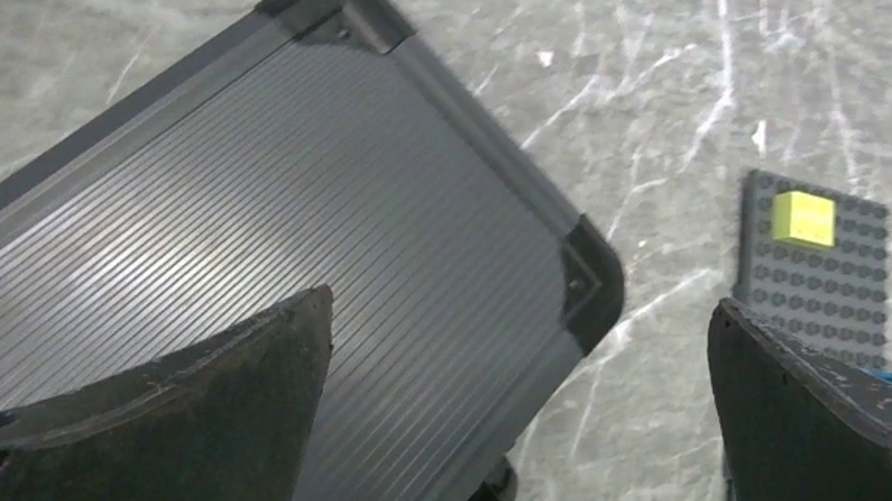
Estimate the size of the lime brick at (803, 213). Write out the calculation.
True span ≈ 3.5 cm
Edges: (802, 244), (805, 193)
Apparent span = √((805 − 802)² + (244 − 193)²) = 51 px
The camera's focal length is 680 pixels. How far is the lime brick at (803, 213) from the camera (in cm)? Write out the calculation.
Distance from the camera = focal length × true span ÷ apparent span = 680 × 3.5 ÷ 51 = 46.7 cm
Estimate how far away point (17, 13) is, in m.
0.319
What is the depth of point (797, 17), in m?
0.537
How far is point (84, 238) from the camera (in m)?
0.234
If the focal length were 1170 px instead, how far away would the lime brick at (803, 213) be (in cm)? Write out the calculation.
Distance from the camera = focal length × true span ÷ apparent span = 1170 × 3.5 ÷ 51 = 80.3 cm
